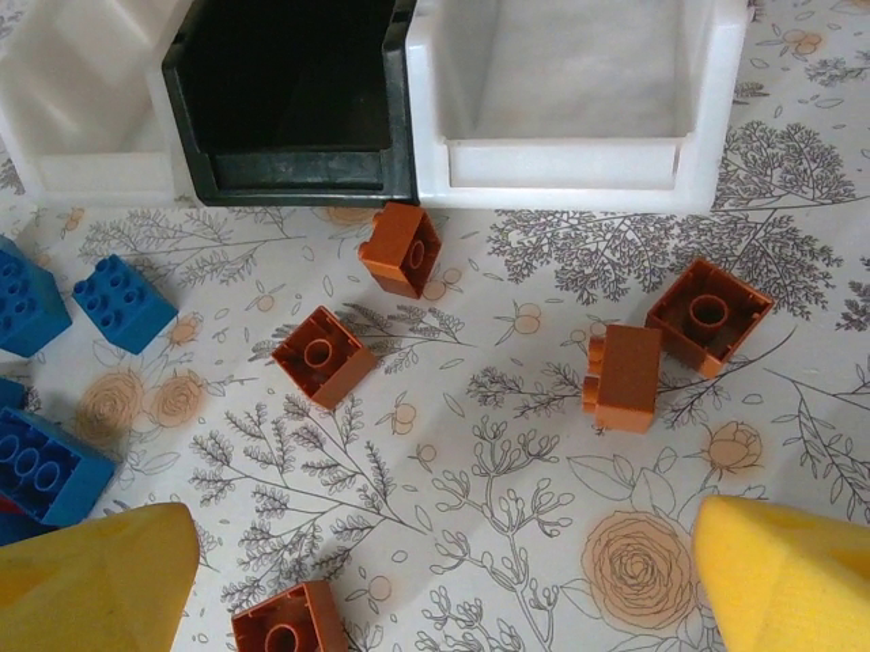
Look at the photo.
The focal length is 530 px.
**If this image were projected onto a thin translucent screen, which side of the orange-brown square plastic brick at (321, 356) would the orange lego at (708, 311) seem to be on, left or right, to someone standing behind the screen?**
Left.

**From the camera's view, is the claim 'the orange lego at (708, 311) is not left of the orange-brown square plastic brick at (321, 356)' mistaken?**
No.

